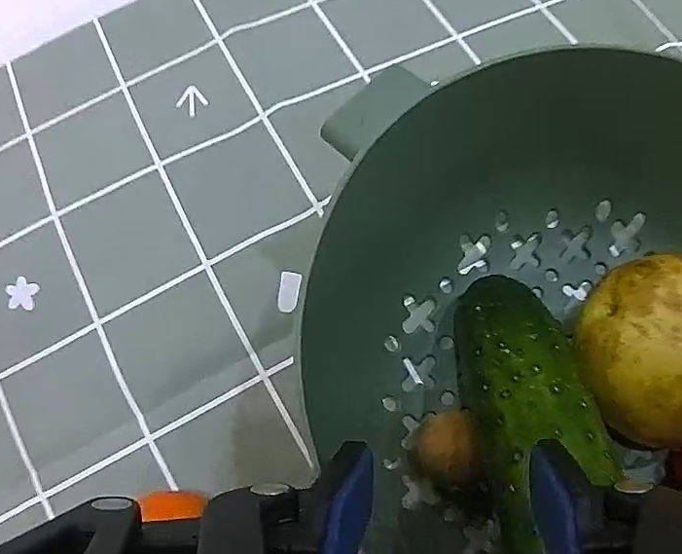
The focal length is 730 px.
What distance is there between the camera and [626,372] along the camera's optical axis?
0.203m

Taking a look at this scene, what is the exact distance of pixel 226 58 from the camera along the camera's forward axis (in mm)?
307

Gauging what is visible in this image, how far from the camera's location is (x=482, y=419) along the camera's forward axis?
0.203 metres

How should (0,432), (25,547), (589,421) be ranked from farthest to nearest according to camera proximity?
(0,432) > (589,421) > (25,547)

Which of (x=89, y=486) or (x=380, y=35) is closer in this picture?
(x=89, y=486)

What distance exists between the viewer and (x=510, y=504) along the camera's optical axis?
17.6 cm

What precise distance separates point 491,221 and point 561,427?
101 millimetres

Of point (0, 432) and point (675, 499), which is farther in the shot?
point (0, 432)

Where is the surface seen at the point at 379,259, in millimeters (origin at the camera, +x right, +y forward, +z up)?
(12, 225, 5)

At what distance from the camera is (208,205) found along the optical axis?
279mm

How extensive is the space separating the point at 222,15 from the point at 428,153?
15.4cm

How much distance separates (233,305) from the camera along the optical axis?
26.4 centimetres

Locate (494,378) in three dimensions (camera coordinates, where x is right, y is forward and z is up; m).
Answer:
(0.044, 0.205, -0.029)

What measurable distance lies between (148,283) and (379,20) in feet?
0.506

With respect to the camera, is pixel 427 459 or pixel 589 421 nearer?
pixel 589 421

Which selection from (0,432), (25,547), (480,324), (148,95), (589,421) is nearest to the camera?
(25,547)

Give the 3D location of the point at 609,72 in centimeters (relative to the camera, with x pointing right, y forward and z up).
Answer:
(8.5, 21.5, 6.6)

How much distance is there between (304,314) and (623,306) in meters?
0.099

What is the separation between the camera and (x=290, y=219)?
27.5 centimetres

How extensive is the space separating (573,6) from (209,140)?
0.180 m

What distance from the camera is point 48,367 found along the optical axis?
0.842ft

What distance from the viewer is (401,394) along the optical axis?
24.8cm

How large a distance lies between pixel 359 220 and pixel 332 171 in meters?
0.084
